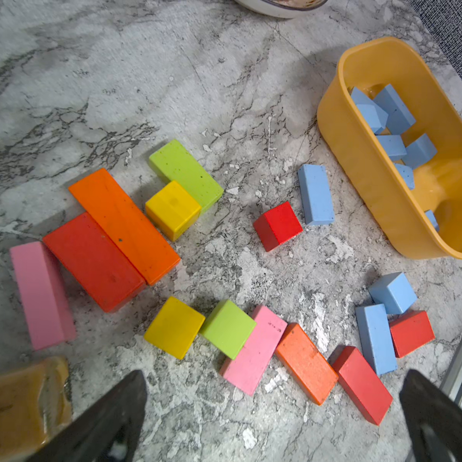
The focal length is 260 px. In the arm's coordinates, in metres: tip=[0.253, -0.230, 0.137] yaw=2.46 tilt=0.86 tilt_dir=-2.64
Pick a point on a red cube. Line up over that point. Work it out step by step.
Red cube: pixel (277, 225)
Spot straight below the gripper: (206, 351)
Error right in the picture ≈ 0.048 m
Error up in the picture ≈ 0.095 m
Picture right, in the arm's axes = (cos(yaw), sin(yaw)) = (cos(2.46), sin(2.46)) = (-0.777, 0.630)
Picture up, in the arm's axes = (-sin(yaw), cos(yaw)) = (-0.630, -0.777)
Move = error right × picture right + error up × picture up = 0.048 × (-0.777, 0.630) + 0.095 × (-0.630, -0.777) = (-0.097, -0.044) m
New position = tip + move = (0.253, -0.230) + (-0.097, -0.044) = (0.156, -0.274) m
Length of the move = √((-0.097)² + (-0.044)²) = 0.107 m
Lined up to begin with (within 0.02 m)? 0.107 ≥ 0.02, so no
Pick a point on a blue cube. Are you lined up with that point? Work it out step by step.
Blue cube: pixel (393, 292)
Spot straight below the gripper: (206, 351)
Error right in the picture ≈ 0.173 m
Error up in the picture ≈ 0.046 m
Picture right, in the arm's axes = (cos(yaw), sin(yaw)) = (cos(2.46), sin(2.46)) = (-0.777, 0.630)
Picture up, in the arm's axes = (-sin(yaw), cos(yaw)) = (-0.630, -0.777)
Move = error right × picture right + error up × picture up = 0.173 × (-0.777, 0.630) + 0.046 × (-0.630, -0.777) = (-0.163, 0.073) m
New position = tip + move = (0.253, -0.230) + (-0.163, 0.073) = (0.090, -0.157) m
Length of the move = √((-0.163)² + 0.073²) = 0.179 m
Lined up (within 0.02 m)? 0.179 ≥ 0.02, so no
